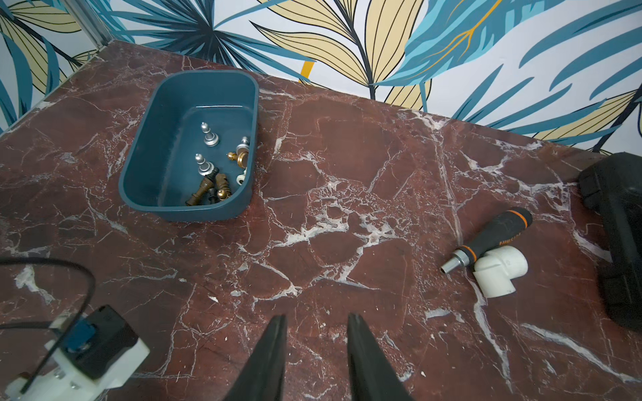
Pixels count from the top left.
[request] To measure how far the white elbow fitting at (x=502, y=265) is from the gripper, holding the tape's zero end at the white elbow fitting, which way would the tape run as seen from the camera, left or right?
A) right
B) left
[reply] B
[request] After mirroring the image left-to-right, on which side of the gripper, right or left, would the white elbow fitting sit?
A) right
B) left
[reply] B
